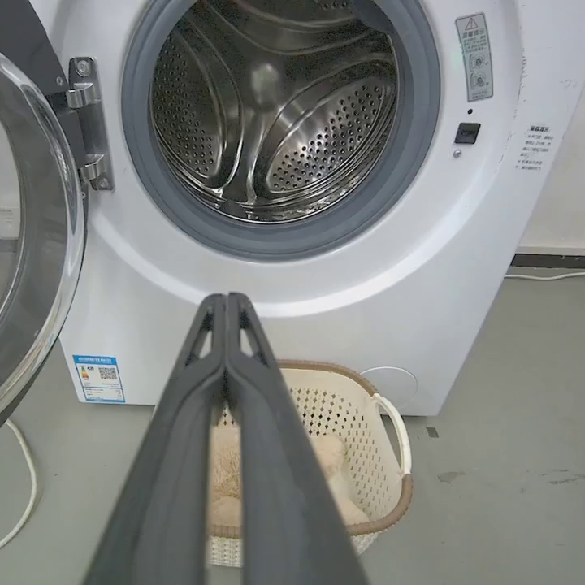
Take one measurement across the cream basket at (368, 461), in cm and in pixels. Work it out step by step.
True size ≈ 22.3 cm
Endpoints: (328, 364), (394, 523)
Size in pixels = sqrt((394 - 328)^2 + (523 - 364)^2) = 172 px
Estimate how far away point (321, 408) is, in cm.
61.5
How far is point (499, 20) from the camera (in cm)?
35.5
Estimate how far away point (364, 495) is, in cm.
53.0
